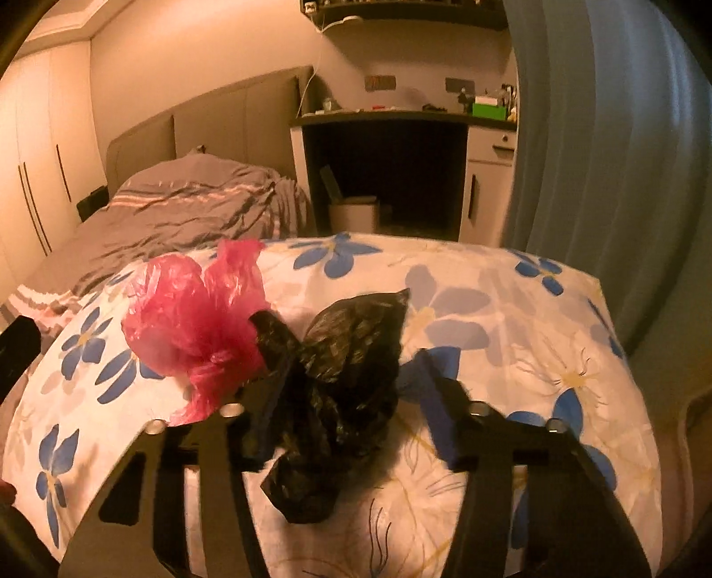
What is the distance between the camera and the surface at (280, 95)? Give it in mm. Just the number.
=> 1112
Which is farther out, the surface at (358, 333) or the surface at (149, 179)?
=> surface at (149, 179)
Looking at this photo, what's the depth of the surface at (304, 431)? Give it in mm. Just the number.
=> 96
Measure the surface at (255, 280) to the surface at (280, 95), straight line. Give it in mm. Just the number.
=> 1412
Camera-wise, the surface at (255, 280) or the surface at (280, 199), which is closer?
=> surface at (255, 280)
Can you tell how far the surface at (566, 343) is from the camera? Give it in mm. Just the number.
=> 159
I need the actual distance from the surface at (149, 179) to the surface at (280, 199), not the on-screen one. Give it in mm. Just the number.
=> 891
